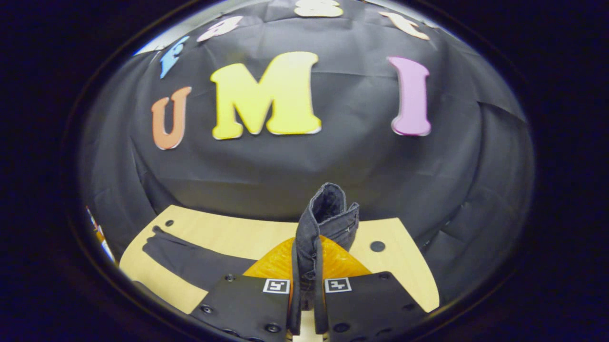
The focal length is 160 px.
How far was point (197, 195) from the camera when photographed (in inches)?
22.05

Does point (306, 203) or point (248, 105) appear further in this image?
point (306, 203)

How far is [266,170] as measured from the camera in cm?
47.8

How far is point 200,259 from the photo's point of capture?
299 mm

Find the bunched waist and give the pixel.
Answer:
(328, 209)

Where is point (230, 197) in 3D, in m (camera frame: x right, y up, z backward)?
(-0.298, -0.101, -0.545)

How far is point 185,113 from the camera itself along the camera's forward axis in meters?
0.408

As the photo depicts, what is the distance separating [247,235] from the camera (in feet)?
1.576

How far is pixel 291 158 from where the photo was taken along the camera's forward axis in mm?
457

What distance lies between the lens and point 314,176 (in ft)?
1.566

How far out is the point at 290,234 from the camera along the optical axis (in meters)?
0.496

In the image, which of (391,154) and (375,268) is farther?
(391,154)

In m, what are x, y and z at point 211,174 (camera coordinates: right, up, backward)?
(-0.358, 0.006, -0.503)

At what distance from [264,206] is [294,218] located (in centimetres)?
12.8

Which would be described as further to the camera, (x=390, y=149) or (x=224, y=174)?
(x=224, y=174)

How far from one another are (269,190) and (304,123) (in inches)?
10.83

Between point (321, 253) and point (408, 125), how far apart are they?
0.487m

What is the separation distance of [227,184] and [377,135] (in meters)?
0.548
